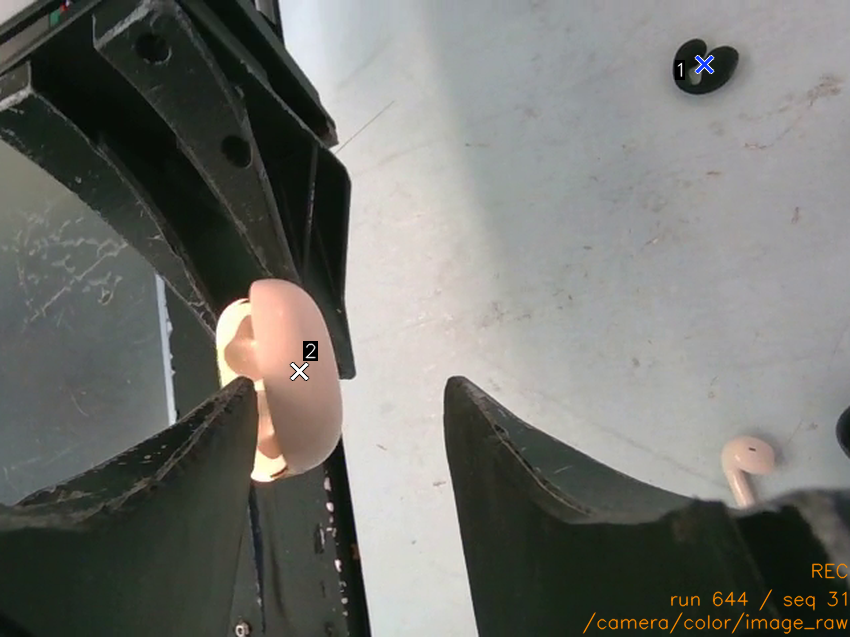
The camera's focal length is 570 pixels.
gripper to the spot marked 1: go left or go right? right
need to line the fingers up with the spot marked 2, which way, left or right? left
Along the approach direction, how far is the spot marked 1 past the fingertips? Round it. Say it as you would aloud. seven inches
